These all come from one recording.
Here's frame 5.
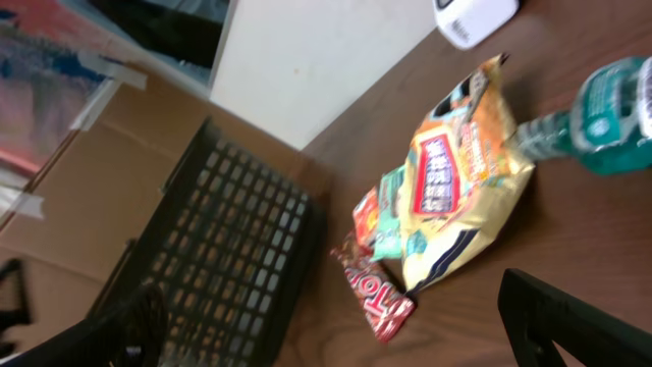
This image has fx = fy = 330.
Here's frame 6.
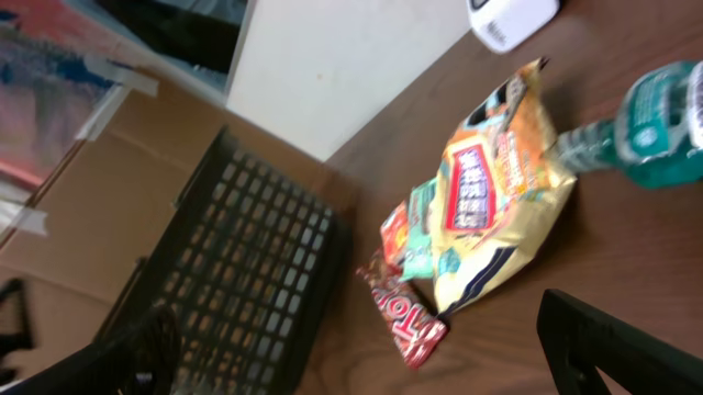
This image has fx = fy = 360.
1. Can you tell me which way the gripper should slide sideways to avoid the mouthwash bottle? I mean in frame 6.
left
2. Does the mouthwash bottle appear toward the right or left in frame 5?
right
